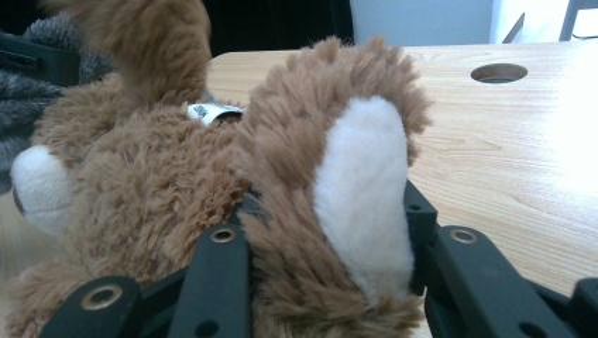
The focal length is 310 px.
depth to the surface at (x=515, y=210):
7.1 inches.
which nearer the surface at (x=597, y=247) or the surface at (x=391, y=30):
The surface at (x=597, y=247).
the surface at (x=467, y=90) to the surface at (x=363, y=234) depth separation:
9.2 inches.
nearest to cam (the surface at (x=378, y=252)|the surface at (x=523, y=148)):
The surface at (x=378, y=252).
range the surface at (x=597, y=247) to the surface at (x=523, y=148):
3.5 inches.
